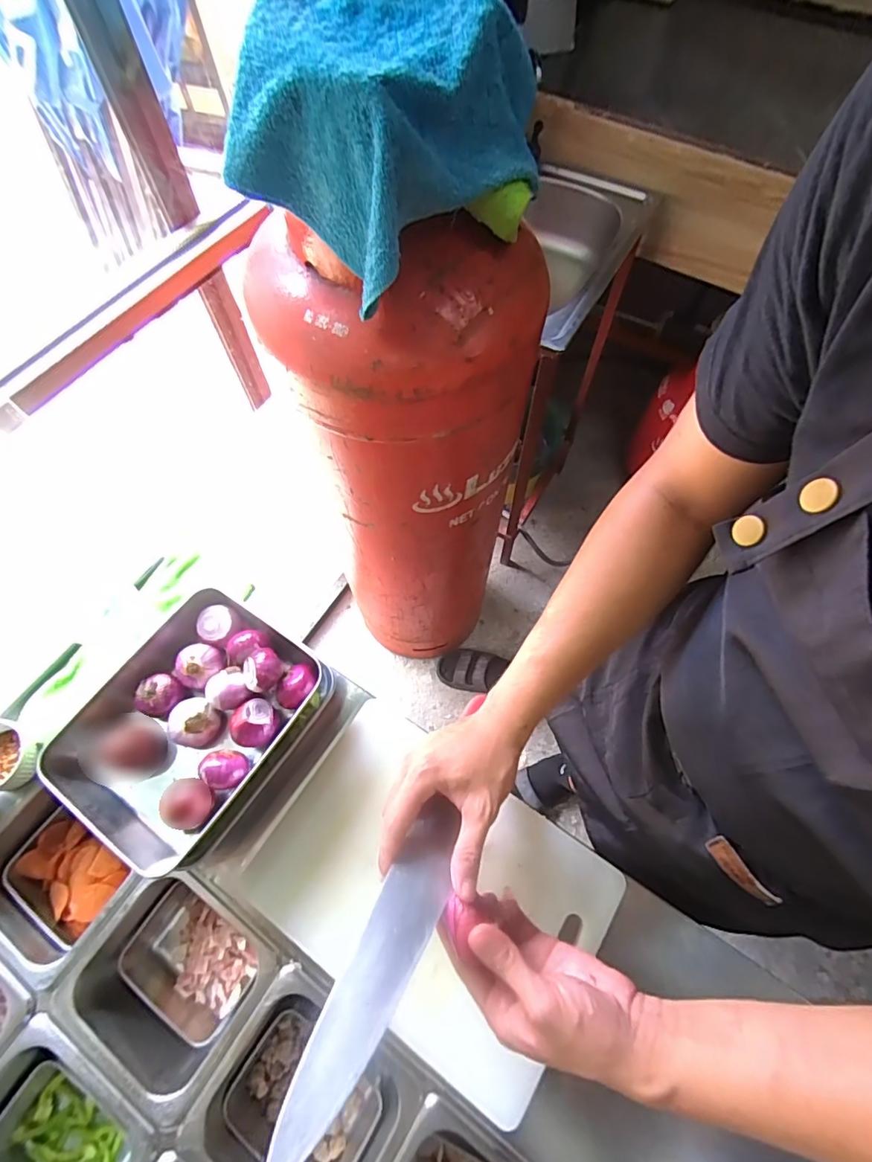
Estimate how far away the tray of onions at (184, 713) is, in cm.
53.6
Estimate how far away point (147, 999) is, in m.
0.479
